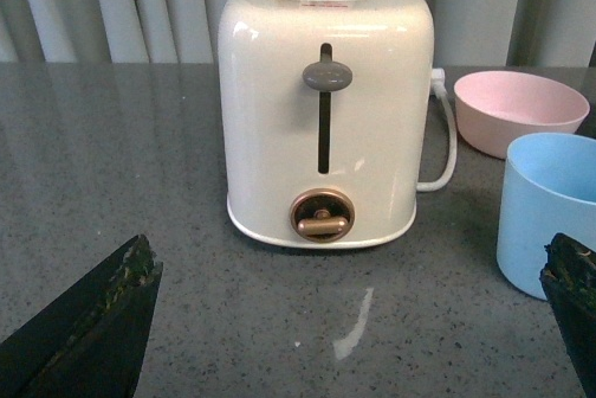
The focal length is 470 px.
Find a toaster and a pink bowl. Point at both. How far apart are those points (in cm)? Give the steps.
Toaster: pixel (325, 70), depth ~ 22.8 cm
Pink bowl: pixel (501, 106), depth ~ 49.8 cm
Difference across the image ~ 20.1 cm
Depth difference = 49.8 - 22.8 = 27.0 cm
Straight-line distance = sqrt(difference across the image**2 + depth difference**2) = sqrt(20.1**2 + 27.0**2) = 33.7 cm
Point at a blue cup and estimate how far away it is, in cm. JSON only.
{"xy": [575, 185], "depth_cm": 29.8}
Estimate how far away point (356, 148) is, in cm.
27.0
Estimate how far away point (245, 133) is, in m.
0.273
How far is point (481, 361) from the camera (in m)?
0.249
